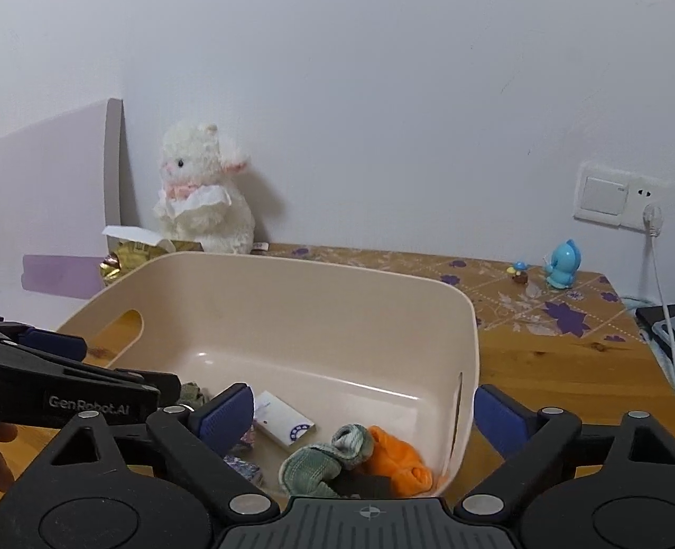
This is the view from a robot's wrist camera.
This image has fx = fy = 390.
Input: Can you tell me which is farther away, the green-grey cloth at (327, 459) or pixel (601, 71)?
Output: Pixel (601, 71).
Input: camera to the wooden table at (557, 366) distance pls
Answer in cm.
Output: About 36.9 centimetres.
